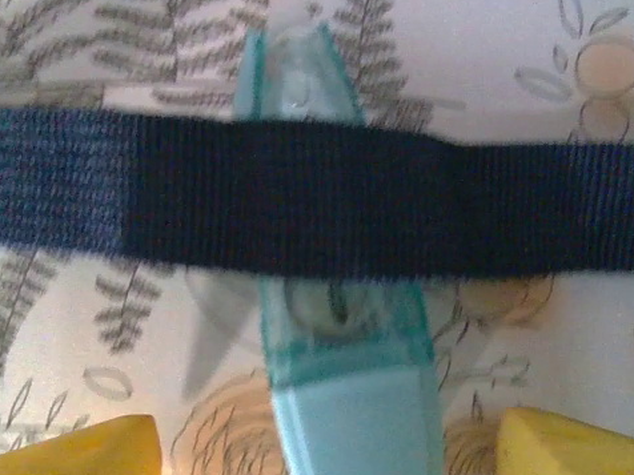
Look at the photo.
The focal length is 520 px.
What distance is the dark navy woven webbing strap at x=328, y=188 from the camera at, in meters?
around 0.082 m
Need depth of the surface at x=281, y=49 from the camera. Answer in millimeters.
around 89 mm
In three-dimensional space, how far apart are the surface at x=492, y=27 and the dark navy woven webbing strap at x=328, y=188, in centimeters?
around 4.5 cm
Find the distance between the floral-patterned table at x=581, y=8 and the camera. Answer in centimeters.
around 9.5 cm
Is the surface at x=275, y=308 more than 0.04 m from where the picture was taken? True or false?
true
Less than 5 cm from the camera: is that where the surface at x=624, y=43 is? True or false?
false
